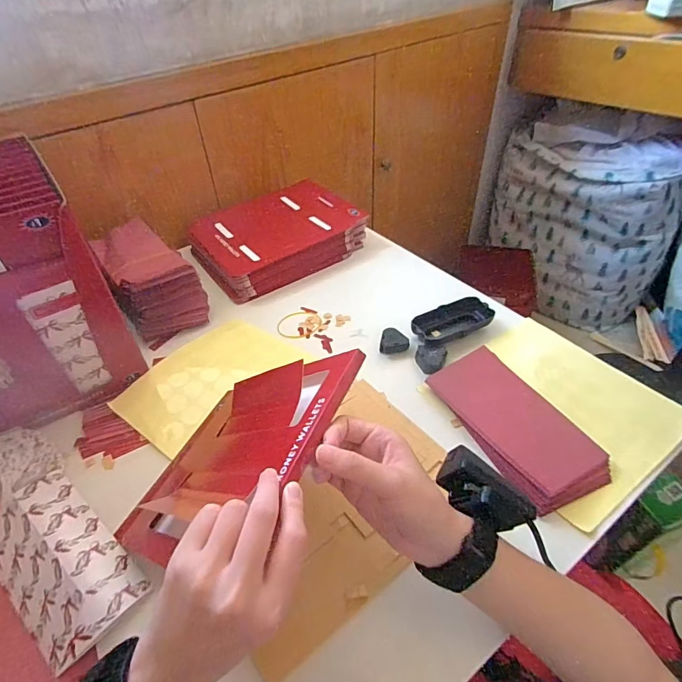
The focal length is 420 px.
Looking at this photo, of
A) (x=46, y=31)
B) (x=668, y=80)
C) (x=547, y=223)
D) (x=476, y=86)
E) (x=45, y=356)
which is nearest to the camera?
(x=45, y=356)

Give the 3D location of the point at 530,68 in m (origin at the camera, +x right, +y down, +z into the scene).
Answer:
(0.484, -0.696, 1.127)

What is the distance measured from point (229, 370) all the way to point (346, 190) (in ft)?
2.017

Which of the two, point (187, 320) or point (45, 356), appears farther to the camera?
point (187, 320)

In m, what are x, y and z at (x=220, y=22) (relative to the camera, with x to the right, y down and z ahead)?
(-0.192, -0.503, 0.675)

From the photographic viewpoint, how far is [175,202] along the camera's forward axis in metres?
0.742

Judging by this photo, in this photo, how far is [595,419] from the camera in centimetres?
48.9

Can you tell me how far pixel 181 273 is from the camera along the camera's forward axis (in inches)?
22.49

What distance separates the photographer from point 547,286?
1.342m

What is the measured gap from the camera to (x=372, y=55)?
0.882 meters

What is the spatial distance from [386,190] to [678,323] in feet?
2.957

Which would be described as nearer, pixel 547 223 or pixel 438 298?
pixel 438 298

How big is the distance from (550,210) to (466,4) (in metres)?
0.566

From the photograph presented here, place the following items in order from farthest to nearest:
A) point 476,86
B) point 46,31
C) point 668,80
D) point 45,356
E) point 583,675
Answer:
point 476,86
point 668,80
point 46,31
point 45,356
point 583,675

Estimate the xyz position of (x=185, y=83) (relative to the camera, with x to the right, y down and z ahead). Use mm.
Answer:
(-251, -411, 676)

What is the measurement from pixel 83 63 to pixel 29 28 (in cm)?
6.6

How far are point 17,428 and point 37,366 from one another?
0.079 meters

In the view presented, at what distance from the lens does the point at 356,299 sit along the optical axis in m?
0.651

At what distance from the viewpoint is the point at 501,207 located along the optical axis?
4.418 feet

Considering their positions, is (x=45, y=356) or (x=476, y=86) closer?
(x=45, y=356)

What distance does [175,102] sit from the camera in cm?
67.9

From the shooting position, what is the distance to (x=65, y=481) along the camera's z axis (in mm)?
419

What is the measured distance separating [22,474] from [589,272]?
4.531 ft
